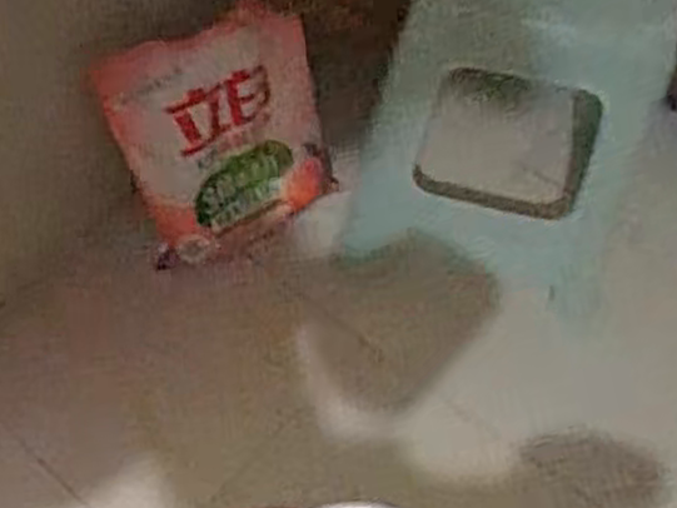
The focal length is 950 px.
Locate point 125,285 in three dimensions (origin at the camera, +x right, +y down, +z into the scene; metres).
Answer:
(-0.295, 0.044, 1.290)

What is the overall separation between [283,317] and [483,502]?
1.138ft

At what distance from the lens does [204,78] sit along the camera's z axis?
4.008ft

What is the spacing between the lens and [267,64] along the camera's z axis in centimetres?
125.9

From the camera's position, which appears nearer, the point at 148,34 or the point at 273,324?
the point at 148,34

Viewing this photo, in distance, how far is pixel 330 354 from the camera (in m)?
1.266

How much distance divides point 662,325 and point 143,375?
659 mm

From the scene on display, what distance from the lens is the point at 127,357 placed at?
127.9cm

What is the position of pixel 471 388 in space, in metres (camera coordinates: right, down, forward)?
(0.161, 0.167, 1.220)

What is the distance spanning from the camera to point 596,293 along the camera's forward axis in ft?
4.048

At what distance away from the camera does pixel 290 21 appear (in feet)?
4.053

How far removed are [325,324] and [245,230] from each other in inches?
6.79

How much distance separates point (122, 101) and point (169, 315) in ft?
0.991

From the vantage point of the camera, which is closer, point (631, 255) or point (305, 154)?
point (631, 255)

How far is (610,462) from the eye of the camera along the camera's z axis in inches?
46.02

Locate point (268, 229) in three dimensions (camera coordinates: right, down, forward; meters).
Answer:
(-0.100, -0.035, 1.328)

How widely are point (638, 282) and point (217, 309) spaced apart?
0.537 m

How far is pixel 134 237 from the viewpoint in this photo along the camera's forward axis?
50.53 inches

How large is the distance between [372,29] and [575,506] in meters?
0.645

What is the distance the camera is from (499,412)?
3.953ft
